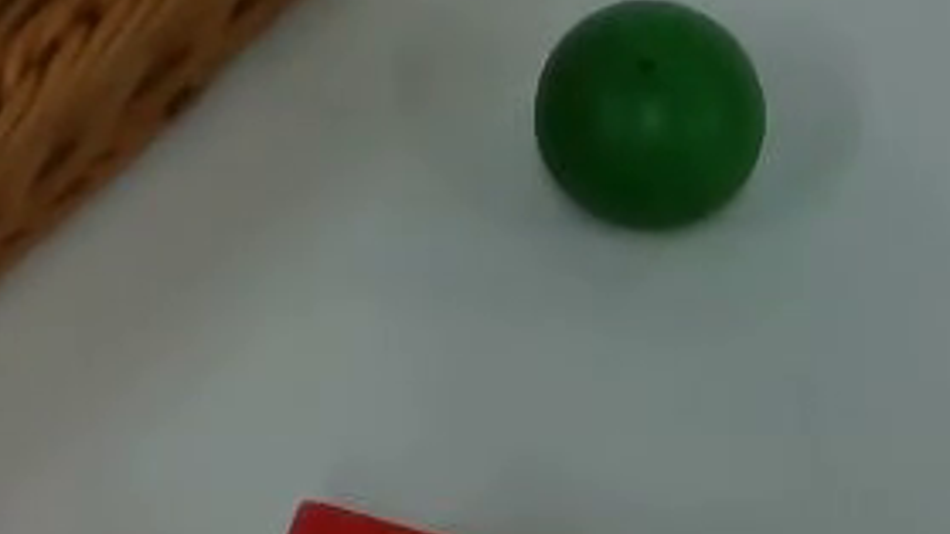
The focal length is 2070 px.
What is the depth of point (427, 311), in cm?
41.3
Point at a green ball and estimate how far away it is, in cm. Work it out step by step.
Location: (652, 107)
Edges: (536, 115), (764, 115)
Apparent size = 764 − 536 = 228 px
Physical size ≈ 4.4 cm
Distance from the camera = focal length × physical size ÷ apparent size = 2070 × 4.4 ÷ 228 = 39.9 cm
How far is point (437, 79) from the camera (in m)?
0.431
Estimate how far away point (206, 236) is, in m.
0.419
